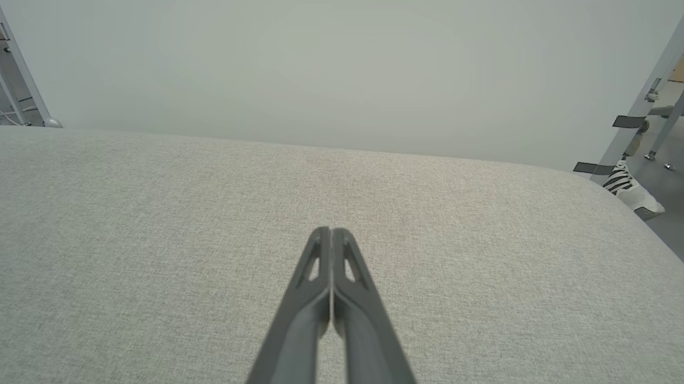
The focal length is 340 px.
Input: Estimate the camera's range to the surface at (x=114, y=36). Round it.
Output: 24 in.
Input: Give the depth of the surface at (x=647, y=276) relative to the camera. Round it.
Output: 12 in.
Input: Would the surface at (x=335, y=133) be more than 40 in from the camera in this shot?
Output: No.
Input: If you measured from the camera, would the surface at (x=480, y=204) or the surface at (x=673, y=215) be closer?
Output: The surface at (x=480, y=204).
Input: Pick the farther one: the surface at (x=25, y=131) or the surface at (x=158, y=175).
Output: The surface at (x=25, y=131).
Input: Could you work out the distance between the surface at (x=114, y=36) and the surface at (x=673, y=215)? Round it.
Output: 63 in.
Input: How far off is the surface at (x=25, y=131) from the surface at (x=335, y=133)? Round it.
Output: 20 in.
